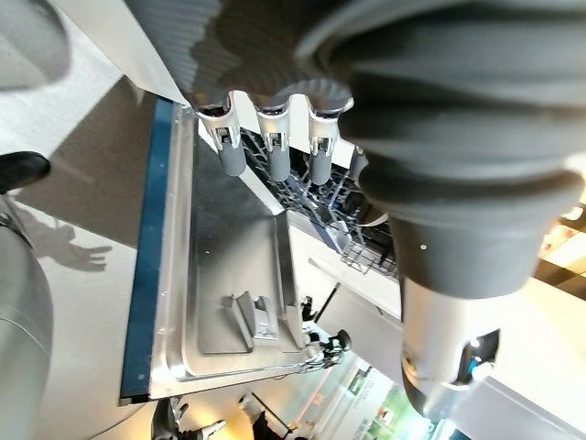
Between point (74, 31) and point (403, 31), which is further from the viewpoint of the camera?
point (74, 31)

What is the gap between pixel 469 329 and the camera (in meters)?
0.084

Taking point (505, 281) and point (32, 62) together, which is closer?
point (505, 281)

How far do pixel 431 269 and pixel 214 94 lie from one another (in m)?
0.093

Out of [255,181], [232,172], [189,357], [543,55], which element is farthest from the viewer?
[255,181]

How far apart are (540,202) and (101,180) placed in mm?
811

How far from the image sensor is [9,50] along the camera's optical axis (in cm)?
47.2

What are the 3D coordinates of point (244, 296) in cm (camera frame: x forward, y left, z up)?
(55.8, 10.7, -11.6)

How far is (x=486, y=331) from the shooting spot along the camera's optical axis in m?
0.084

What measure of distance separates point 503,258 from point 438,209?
22mm

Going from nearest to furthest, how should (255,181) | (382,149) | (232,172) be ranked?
(382,149) → (232,172) → (255,181)

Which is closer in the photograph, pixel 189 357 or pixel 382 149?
pixel 382 149

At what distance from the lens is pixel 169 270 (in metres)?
0.410

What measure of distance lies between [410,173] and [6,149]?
2.492ft

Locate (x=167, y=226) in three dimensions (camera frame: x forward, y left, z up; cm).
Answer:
(43.2, 19.9, 1.6)

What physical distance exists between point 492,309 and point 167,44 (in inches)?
4.51

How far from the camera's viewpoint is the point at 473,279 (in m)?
0.073

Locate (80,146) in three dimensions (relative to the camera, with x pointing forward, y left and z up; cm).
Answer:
(61.2, 46.7, 19.5)

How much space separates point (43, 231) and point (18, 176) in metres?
0.162

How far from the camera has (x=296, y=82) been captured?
0.293 feet

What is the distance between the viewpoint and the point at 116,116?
630mm

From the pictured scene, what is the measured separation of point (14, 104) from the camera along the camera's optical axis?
51.0 centimetres

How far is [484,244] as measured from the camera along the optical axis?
67mm
